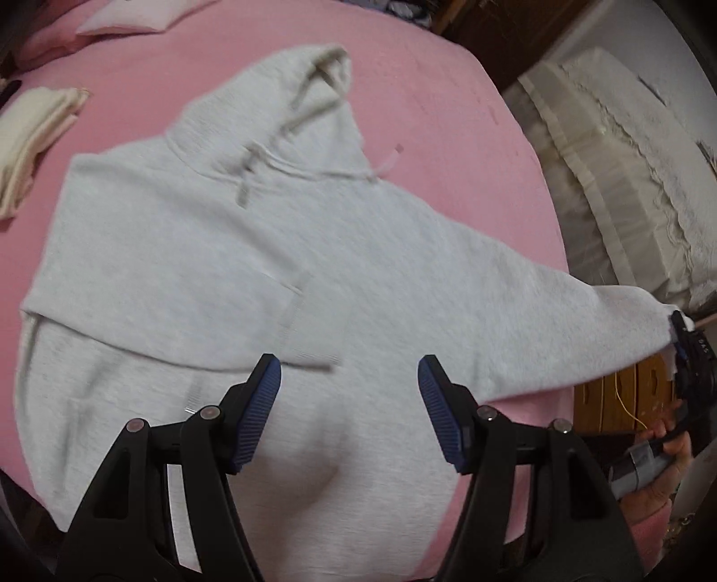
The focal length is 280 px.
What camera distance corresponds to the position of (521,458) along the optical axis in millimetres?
64

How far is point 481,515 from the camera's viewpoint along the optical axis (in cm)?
4.1

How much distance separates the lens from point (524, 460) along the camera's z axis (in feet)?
0.210

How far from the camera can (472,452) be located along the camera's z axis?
2.64 inches

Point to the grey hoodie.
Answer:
(251, 250)

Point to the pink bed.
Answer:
[425, 89]

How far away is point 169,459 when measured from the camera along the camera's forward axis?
0.199 ft
